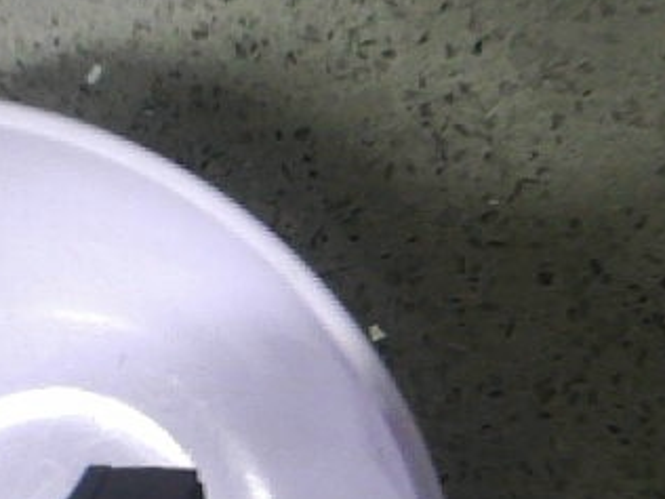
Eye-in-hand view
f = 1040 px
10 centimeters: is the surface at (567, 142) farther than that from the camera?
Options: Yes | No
Yes
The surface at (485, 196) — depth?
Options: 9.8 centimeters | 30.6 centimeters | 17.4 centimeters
17.4 centimeters
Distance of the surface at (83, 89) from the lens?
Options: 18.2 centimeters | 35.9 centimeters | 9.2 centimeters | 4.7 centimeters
18.2 centimeters
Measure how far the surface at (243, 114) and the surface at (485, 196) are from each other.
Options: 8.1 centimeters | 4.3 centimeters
4.3 centimeters
